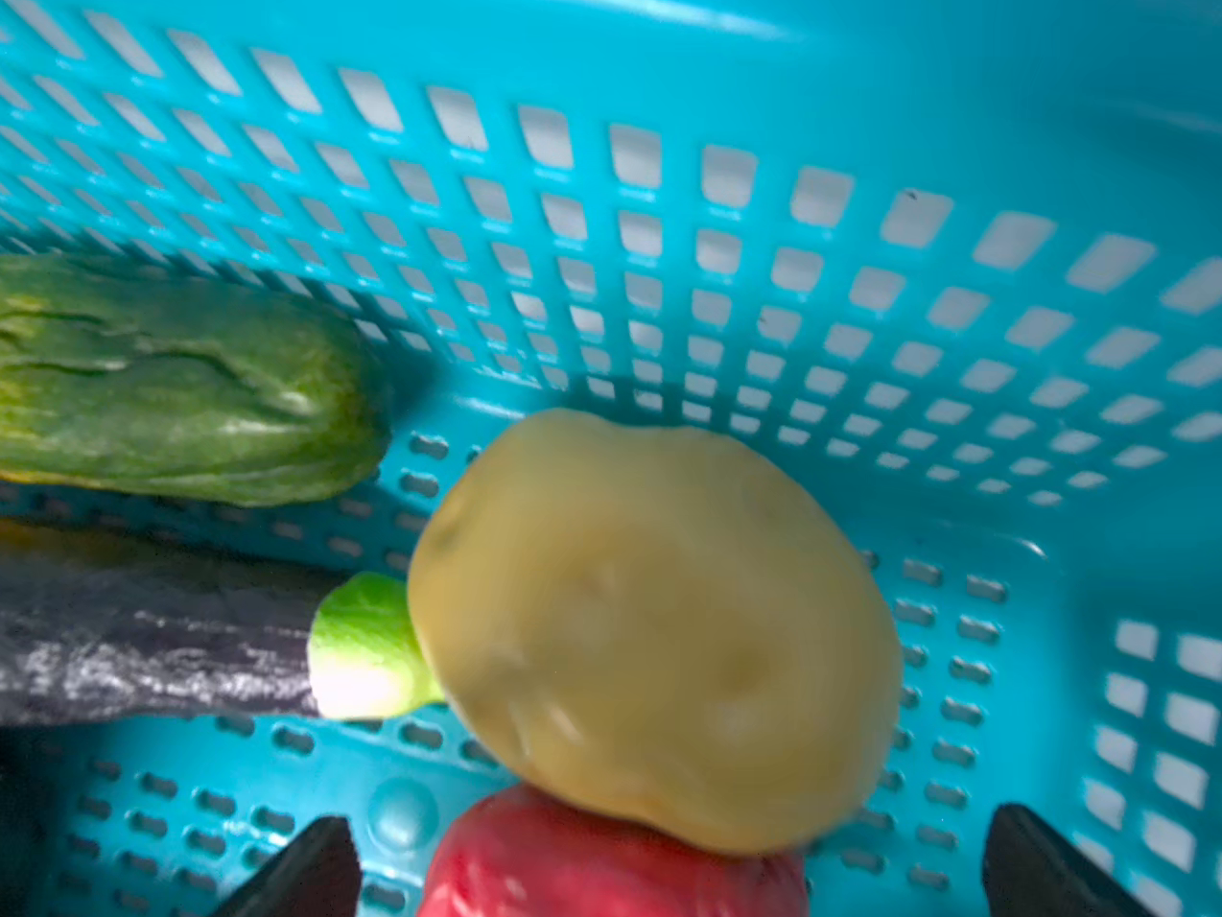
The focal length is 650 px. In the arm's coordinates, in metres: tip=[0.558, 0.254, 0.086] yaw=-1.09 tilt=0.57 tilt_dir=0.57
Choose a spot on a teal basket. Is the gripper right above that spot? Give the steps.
Teal basket: at (1089, 242)
Spot straight below the gripper: (657, 818)
Error right in the picture ≈ 0.050 m
Error up in the picture ≈ 0.071 m
Picture right, in the arm's axes = (cos(yaw), sin(yaw)) = (cos(-1.09), sin(-1.09)) = (0.462, -0.887)
Picture up, in the arm's axes = (-sin(yaw), cos(yaw)) = (0.887, 0.462)
Move = error right × picture right + error up × picture up = 0.050 × (0.462, -0.887) + 0.071 × (0.887, 0.462) = (0.086, -0.012) m
Goal = tip + move = (0.558, 0.254) + (0.086, -0.012) = (0.644, 0.242) m
Length of the move = √(0.086² + (-0.012)²) = 0.087 m
Lined up (within 0.02 m)? 0.087 ≥ 0.02, so no
